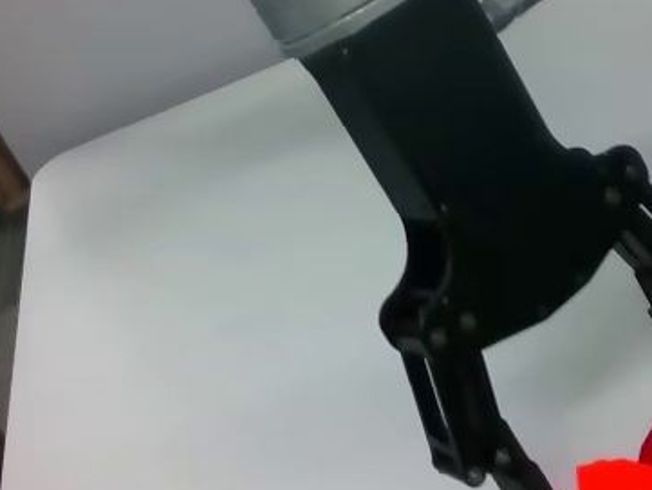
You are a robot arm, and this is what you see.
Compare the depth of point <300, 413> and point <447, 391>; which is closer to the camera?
Point <447, 391>
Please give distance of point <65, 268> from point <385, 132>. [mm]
Approximately 374 millimetres
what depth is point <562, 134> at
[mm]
Approximately 550 millimetres
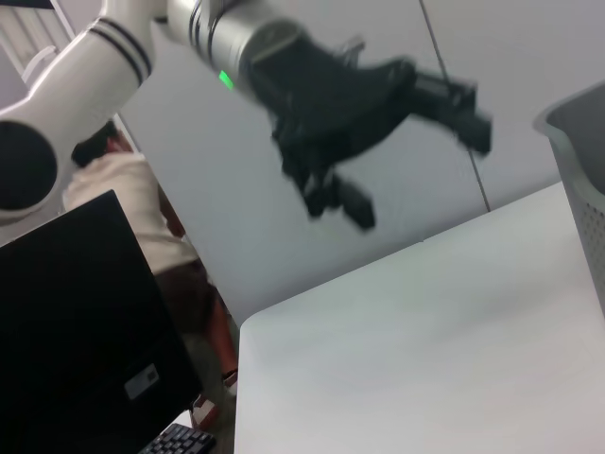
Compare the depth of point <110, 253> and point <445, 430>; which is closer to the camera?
Point <445, 430>
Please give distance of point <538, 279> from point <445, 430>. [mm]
Approximately 208 millimetres
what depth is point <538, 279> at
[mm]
Approximately 584 millimetres
